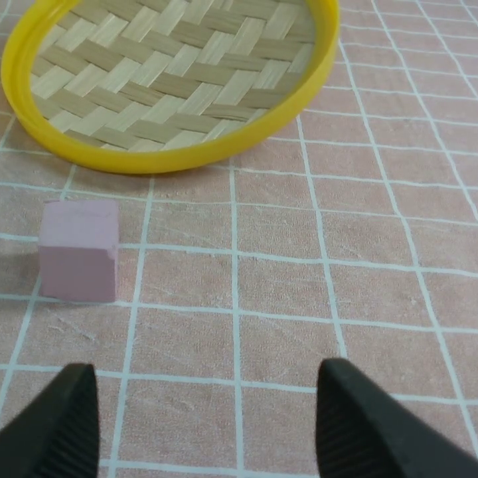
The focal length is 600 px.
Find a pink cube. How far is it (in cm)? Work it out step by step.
Location: (79, 228)
Edges: (78, 200), (78, 301)
Span in the image = 301 - 200 = 101 px
Physical span ~ 4.7 cm
Depth = focal length * physical span / span in the image = 600 * 4.7 / 101 = 27.9 cm
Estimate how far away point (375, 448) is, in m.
0.09
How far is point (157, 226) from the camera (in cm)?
32.9
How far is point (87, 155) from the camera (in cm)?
35.4
